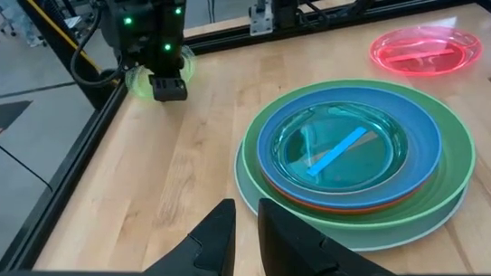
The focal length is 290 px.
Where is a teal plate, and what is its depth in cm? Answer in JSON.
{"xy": [337, 149], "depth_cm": 36.9}
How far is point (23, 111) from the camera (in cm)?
285.9
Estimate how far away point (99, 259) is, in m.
0.359
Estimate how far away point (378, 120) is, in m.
0.369
